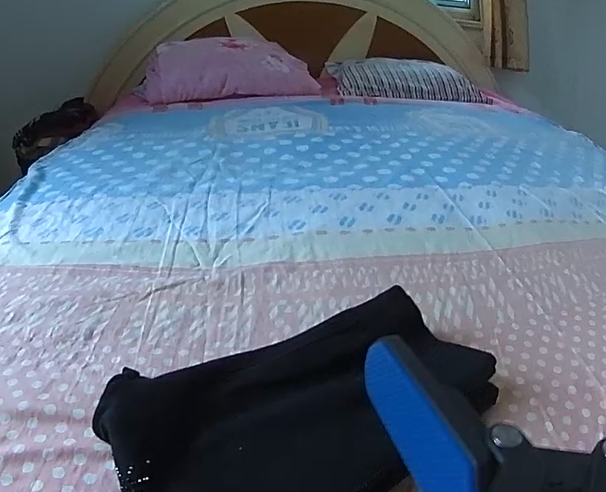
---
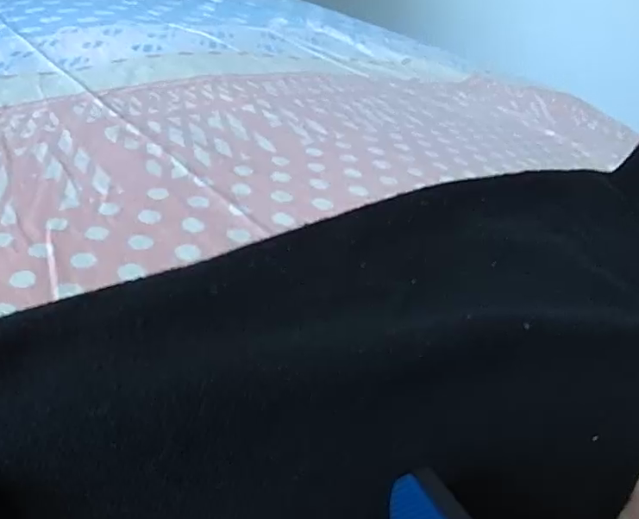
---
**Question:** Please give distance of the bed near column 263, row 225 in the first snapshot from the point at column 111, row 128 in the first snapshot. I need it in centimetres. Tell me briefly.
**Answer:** Around 80.3 cm, point to point.

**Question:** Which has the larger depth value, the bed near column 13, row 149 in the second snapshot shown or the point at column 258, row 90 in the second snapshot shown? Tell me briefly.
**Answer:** The point at column 258, row 90 in the second snapshot shown is farther.

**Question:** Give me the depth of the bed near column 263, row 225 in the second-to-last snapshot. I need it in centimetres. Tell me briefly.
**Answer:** Roughly 63.6 cm.

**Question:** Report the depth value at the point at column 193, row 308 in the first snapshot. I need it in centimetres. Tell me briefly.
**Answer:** It's about 45.8 cm away.

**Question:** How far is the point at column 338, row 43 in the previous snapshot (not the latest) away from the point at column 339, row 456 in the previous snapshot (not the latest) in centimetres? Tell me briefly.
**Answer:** It's about 187.5 cm.

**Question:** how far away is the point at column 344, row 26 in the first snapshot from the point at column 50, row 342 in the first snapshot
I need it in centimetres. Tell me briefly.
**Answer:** approx 183.5 cm

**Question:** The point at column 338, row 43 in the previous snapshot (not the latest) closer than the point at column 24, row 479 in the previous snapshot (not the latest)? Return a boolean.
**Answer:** false

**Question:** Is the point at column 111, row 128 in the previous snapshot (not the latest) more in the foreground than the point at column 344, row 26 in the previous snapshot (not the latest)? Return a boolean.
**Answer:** true

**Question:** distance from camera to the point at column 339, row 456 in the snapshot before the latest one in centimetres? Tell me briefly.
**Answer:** Its depth is about 27.2 cm.

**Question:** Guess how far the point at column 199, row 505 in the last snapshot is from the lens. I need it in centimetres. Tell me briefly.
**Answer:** Maybe 10.3 cm.

